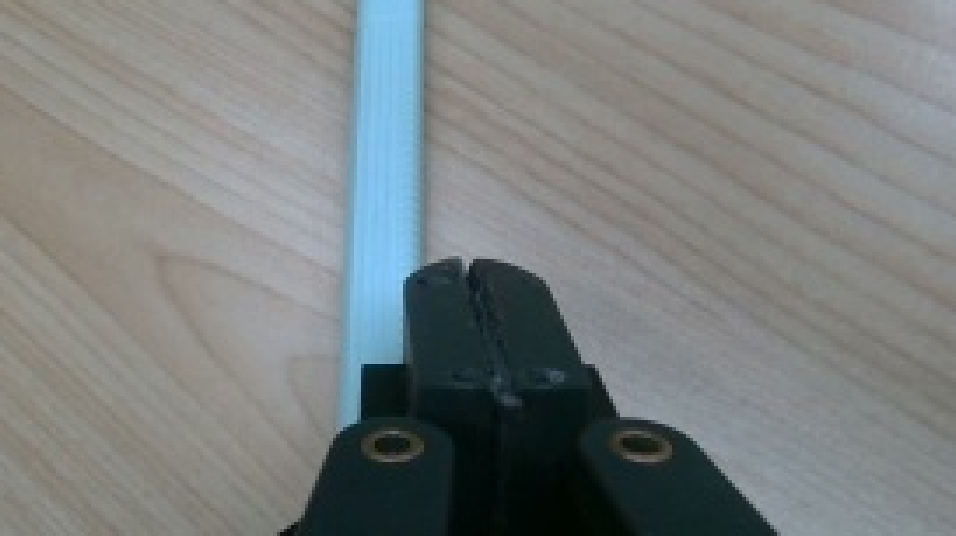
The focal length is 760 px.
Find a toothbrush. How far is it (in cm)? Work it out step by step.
Position in the image: (390, 162)
Edge pixels: (352, 144), (422, 147)
Size in the image = √((422 − 352)² + (147 − 144)²) = 70 px
Real size ≈ 1.2 cm
Distance from the camera = focal length × real size ÷ size in the image = 760 × 1.2 ÷ 70 = 13.0 cm
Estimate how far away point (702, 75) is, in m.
0.135
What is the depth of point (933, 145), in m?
0.126
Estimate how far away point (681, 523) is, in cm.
6.1
